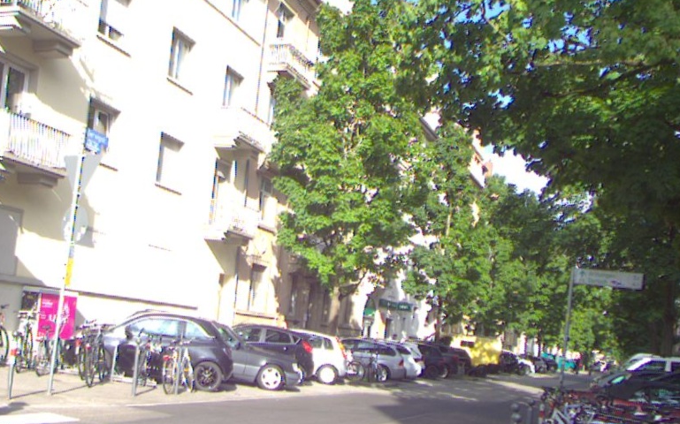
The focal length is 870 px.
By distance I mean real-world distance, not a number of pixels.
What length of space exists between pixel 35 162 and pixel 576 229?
65.3 ft

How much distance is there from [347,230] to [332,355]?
5125mm

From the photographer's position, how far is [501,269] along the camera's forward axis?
59.9 m

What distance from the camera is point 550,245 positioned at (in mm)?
33627

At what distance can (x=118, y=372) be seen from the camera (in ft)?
53.1

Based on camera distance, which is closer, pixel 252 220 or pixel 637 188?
pixel 637 188

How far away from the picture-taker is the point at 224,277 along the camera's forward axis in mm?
32909

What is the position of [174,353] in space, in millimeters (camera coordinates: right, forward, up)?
(-3075, 15768, -2512)

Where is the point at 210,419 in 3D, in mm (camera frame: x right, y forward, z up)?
(-1907, 12535, -2936)

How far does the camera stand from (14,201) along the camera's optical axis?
67.8 feet

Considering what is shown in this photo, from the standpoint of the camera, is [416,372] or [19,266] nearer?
[19,266]

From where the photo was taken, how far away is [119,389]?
14.6 meters

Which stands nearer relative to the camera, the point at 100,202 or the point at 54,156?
the point at 54,156

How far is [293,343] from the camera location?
23.3 meters

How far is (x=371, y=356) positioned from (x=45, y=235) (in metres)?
13.2

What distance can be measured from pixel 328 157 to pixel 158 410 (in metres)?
15.0

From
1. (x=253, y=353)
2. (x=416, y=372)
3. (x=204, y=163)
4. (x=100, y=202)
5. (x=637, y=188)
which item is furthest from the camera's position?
(x=416, y=372)

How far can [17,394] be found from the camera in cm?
1205

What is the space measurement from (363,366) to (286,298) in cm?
1032

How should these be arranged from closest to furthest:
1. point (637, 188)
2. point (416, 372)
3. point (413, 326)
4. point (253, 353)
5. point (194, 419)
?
point (194, 419) → point (637, 188) → point (253, 353) → point (416, 372) → point (413, 326)

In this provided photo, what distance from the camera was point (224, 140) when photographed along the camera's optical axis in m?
30.6

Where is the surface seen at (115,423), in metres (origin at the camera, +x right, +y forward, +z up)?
(-2.88, 10.74, -2.61)

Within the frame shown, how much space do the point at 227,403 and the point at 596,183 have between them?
28.5 ft
